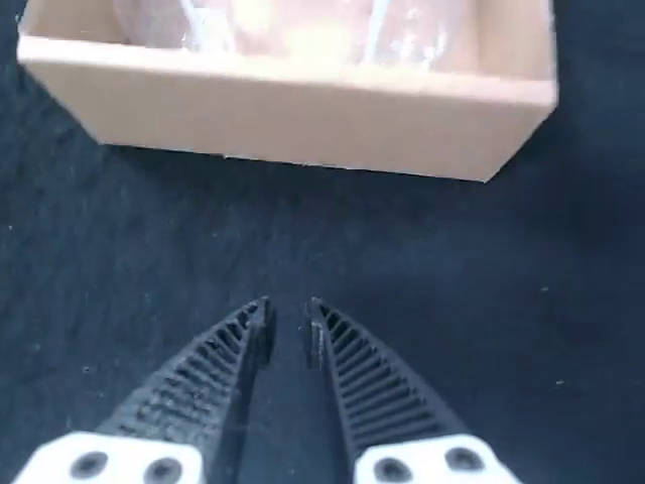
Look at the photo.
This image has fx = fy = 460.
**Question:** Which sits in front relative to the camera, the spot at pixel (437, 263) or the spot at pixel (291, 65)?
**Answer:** spot at pixel (291, 65)

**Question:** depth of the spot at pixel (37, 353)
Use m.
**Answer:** 0.156

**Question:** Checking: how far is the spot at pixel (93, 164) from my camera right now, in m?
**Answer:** 0.174

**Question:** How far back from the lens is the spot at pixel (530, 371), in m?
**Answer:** 0.153

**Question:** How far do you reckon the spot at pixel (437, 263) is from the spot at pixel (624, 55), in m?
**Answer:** 0.117

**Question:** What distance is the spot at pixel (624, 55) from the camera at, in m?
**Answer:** 0.184

